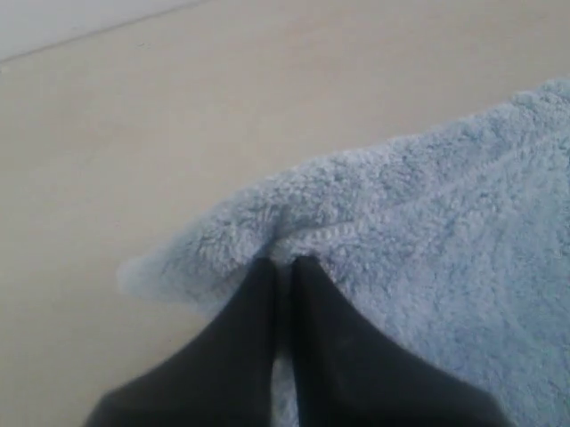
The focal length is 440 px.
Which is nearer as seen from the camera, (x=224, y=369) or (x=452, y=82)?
(x=224, y=369)

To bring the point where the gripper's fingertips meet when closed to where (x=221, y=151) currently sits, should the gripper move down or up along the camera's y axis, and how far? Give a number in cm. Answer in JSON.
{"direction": "up", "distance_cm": 5.8}

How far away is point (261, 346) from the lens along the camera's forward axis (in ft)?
0.243

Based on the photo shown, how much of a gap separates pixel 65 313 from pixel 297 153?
15.6 centimetres

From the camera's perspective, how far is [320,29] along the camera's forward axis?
30.5 centimetres

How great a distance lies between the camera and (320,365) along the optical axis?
67mm

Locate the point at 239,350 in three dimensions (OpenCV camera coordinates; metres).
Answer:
(-0.007, 0.025, 0.071)

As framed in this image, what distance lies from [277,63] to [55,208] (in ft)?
0.554

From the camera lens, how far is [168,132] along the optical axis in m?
0.285

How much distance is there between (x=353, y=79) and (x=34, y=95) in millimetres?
229

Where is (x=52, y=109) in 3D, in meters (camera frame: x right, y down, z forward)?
(-0.162, -0.059, 0.311)

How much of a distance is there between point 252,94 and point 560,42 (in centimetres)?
18.9

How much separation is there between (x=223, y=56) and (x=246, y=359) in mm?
273

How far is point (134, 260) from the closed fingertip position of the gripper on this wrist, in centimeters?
14.9

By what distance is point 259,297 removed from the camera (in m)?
0.092

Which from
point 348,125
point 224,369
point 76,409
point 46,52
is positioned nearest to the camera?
point 224,369

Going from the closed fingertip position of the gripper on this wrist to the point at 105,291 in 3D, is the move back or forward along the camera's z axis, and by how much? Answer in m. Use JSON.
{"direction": "forward", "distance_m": 0.121}

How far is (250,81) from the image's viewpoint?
29.4 centimetres

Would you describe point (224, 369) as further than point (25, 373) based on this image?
No

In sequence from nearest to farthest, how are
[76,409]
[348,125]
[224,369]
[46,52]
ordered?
[224,369], [76,409], [348,125], [46,52]

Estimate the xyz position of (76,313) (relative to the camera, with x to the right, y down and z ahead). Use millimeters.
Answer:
(-111, 64, 237)

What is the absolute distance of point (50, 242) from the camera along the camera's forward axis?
26.1cm

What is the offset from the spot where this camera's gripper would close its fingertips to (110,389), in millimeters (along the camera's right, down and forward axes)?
(-86, 63, 96)

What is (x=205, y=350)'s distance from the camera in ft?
0.232

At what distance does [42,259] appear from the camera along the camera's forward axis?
0.841 ft

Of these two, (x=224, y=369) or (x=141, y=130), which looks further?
(x=141, y=130)

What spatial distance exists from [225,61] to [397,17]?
121 mm
